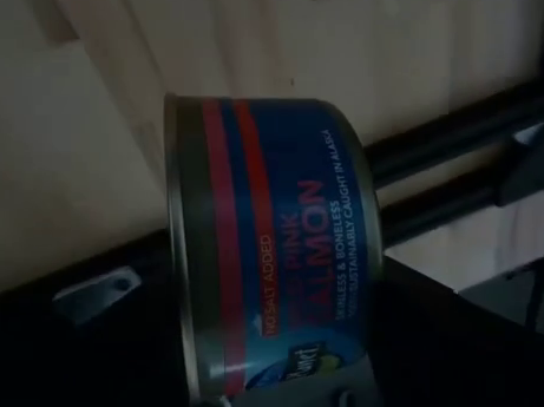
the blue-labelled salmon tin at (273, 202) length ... 0.066 meters
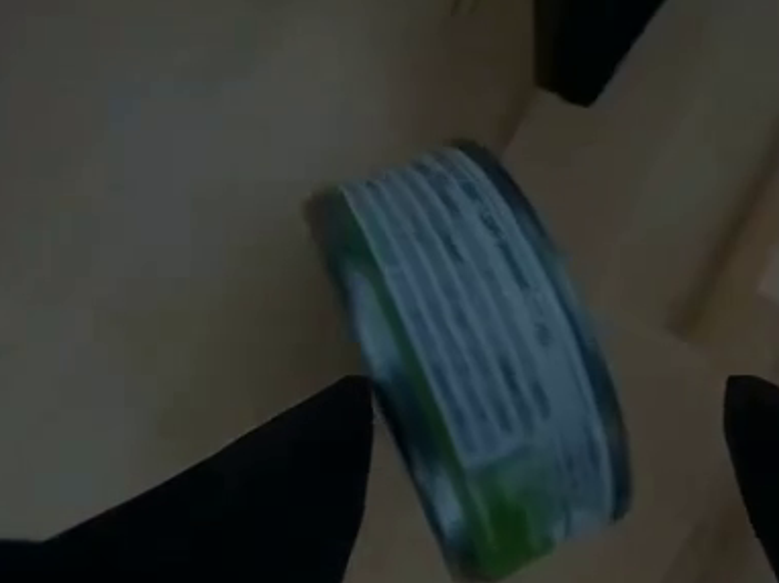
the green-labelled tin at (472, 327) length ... 0.066 meters
